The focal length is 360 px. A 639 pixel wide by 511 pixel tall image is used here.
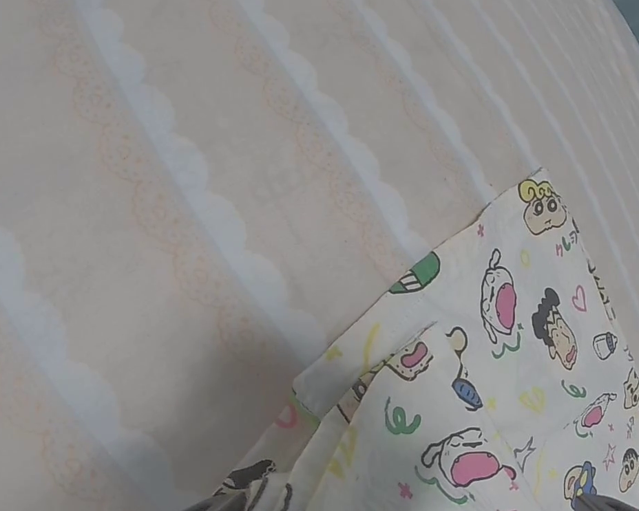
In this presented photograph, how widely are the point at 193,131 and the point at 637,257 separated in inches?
17.10

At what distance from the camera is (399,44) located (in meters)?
0.224

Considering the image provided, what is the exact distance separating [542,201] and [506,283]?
0.080m

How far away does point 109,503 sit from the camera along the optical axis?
0.101 m

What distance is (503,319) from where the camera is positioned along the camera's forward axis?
18.9cm

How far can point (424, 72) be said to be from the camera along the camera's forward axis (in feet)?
0.740

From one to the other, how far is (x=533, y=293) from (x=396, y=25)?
8.14 inches

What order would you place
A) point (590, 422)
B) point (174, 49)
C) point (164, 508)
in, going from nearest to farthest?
point (164, 508) → point (174, 49) → point (590, 422)

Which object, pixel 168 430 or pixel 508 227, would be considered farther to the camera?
pixel 508 227

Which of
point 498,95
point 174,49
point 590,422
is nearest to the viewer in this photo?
point 174,49

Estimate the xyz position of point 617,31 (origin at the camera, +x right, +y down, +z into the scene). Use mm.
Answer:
(614, -550, 575)

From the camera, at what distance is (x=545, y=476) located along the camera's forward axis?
16.7 centimetres

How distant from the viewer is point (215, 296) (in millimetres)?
138

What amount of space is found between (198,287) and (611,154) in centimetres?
46.2

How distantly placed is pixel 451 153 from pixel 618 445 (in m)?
0.287

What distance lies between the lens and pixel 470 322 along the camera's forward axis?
177mm

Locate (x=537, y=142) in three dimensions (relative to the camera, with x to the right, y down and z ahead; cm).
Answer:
(17.5, -10.3, 26.2)

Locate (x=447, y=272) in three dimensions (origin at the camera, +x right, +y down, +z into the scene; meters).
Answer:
(0.066, 0.007, 0.180)

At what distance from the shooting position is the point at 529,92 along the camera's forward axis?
282 millimetres

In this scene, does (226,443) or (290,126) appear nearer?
(226,443)

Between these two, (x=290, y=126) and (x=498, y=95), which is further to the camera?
(x=498, y=95)

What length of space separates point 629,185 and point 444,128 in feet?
1.073

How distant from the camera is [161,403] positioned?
119mm
